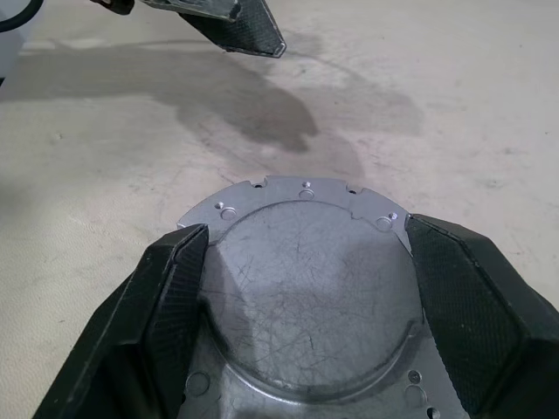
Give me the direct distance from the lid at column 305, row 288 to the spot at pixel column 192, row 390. roughly 3.7 cm
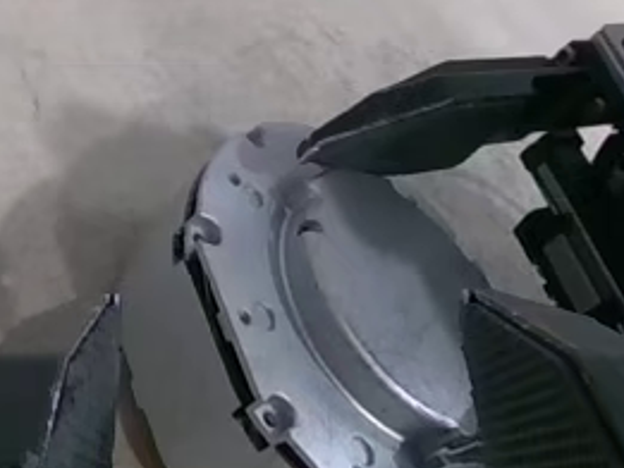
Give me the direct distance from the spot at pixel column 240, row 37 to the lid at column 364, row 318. roughly 13.6 cm
